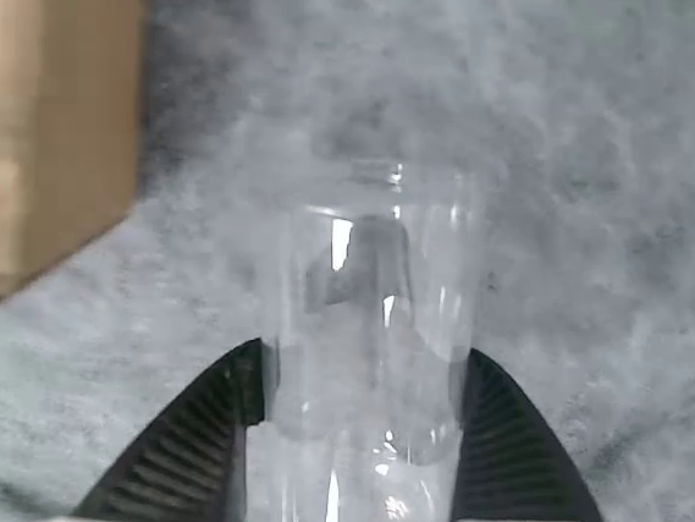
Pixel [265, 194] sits 126mm from the camera.
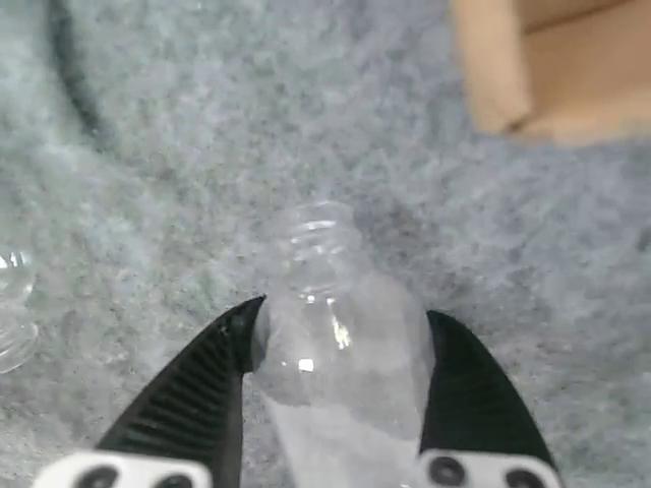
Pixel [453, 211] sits 111mm from the camera.
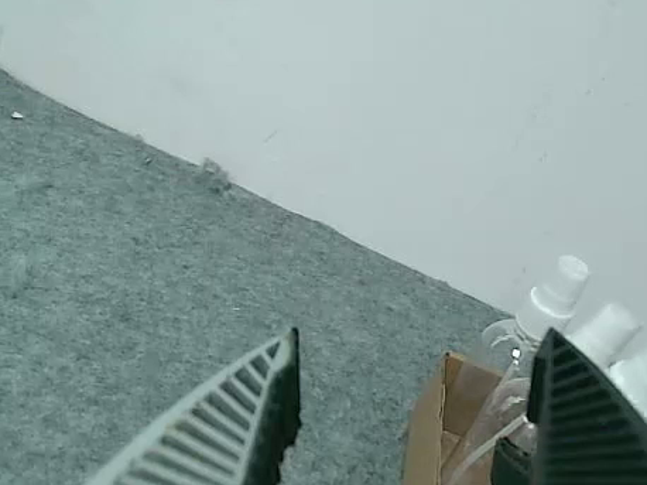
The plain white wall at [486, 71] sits 537mm from the camera.
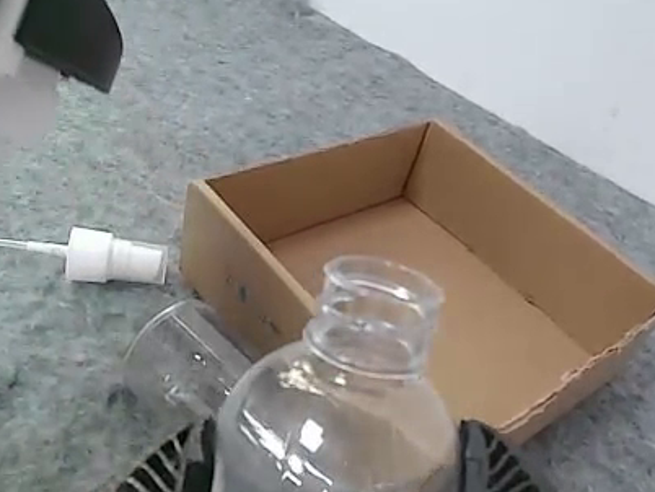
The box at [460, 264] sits 384mm from the camera.
